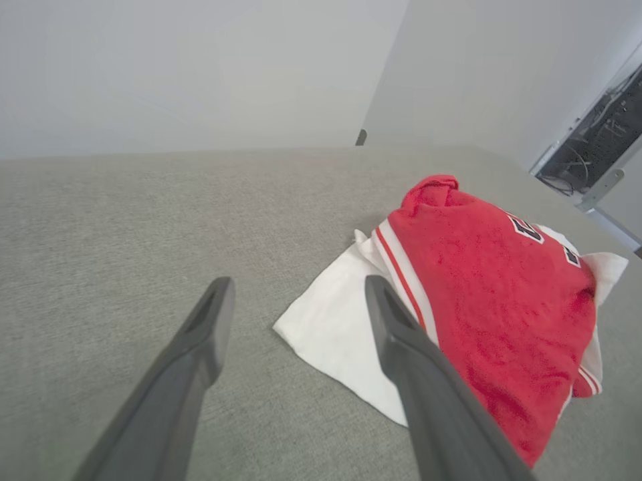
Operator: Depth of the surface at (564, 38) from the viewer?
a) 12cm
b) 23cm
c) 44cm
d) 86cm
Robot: d)
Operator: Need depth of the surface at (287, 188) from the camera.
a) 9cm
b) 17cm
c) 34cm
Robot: c)
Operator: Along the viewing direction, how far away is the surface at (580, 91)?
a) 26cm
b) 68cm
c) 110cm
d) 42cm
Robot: c)
